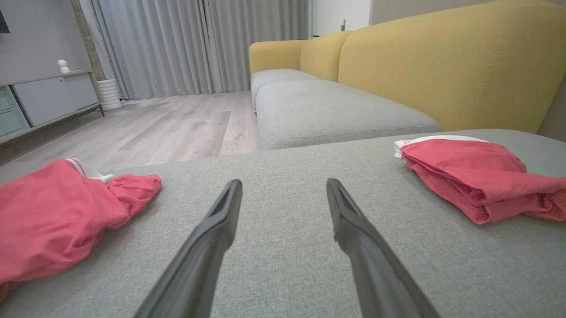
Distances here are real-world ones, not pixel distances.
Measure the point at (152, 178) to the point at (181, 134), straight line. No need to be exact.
approximately 1.58 metres
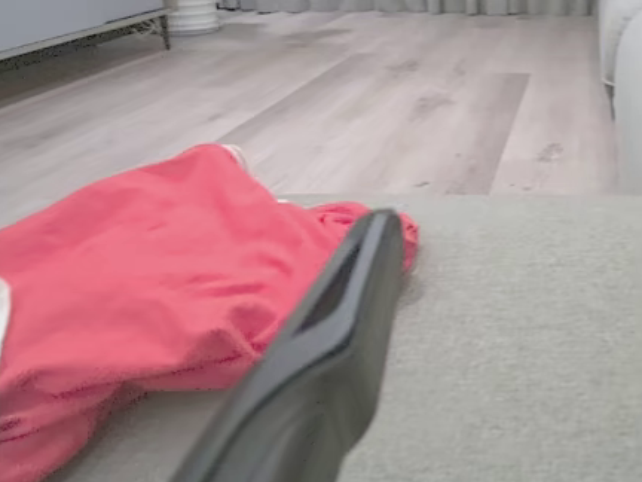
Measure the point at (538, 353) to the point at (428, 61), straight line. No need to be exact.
approximately 2.44 metres
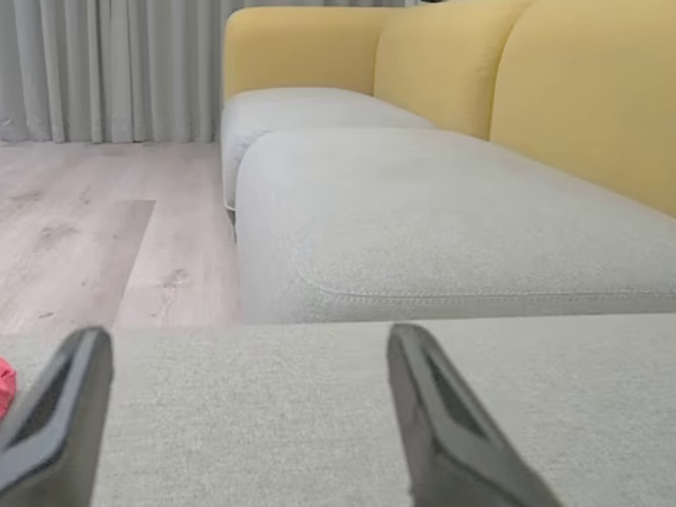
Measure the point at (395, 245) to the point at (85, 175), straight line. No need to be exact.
approximately 2.32 metres
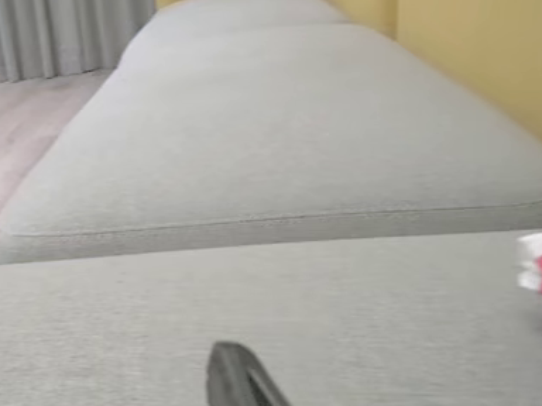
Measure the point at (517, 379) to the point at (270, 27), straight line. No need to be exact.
approximately 1.44 metres
